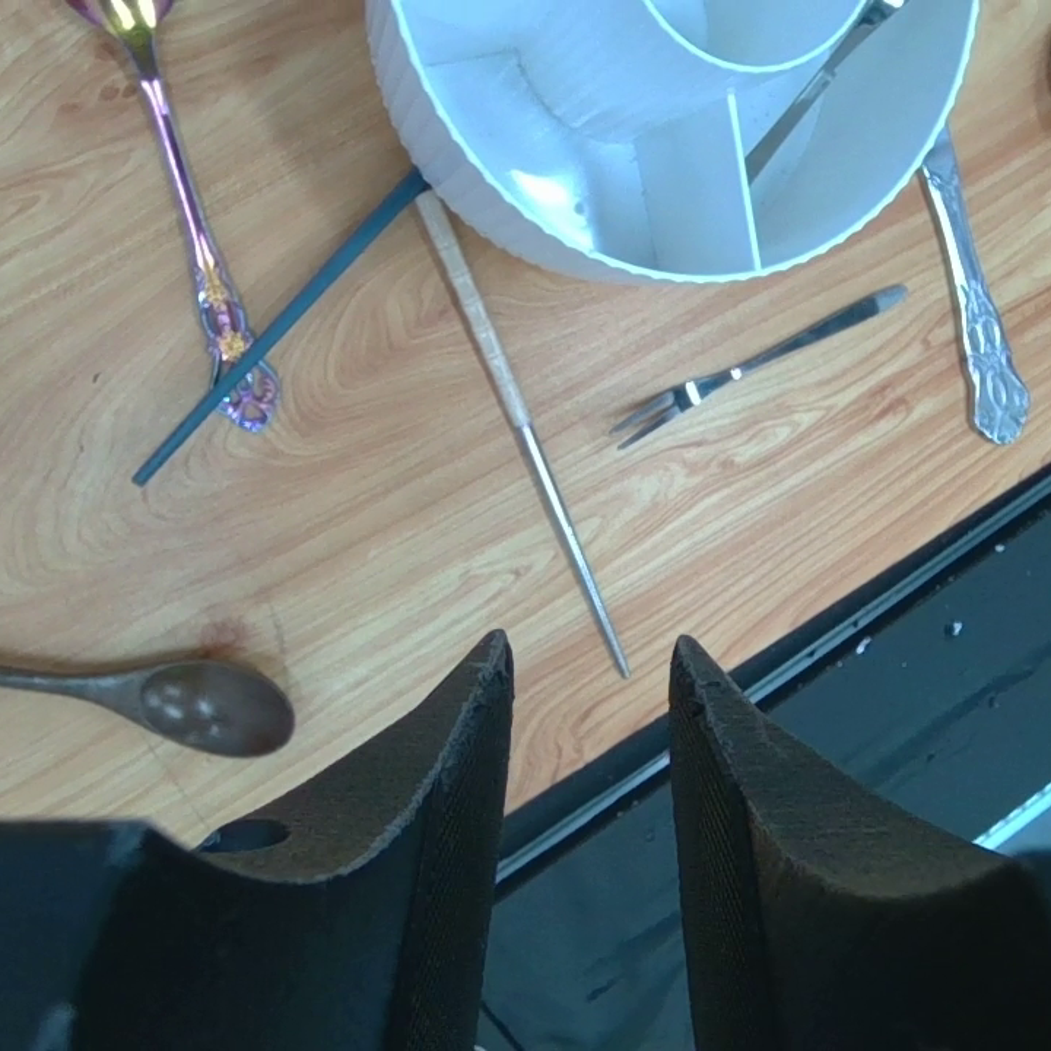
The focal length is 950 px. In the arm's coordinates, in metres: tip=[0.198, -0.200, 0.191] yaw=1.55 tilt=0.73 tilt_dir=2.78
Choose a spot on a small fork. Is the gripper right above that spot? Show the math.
Small fork: pixel (675, 399)
Where the gripper would land: (440, 486)
Gap right in the image ~ 0.083 m
Gap up in the image ~ 0.030 m
Image right, in the arm's axes = (cos(yaw), sin(yaw)) = (cos(1.55), sin(1.55)) = (0.021, 1.000)
Image up, in the arm's axes = (-sin(yaw), cos(yaw)) = (-1.000, 0.021)
Move = gap right * image right + gap up * image up = 0.083 * (0.021, 1.000) + 0.030 * (-1.000, 0.021) = (-0.028, 0.084) m
Goal = tip + move = (0.198, -0.200) + (-0.028, 0.084) = (0.170, -0.116) m
Length of the move = sqrt((-0.028)**2 + 0.084**2) = 0.089 m
Lined up (within 0.02 m)? 0.089 >= 0.02, so no
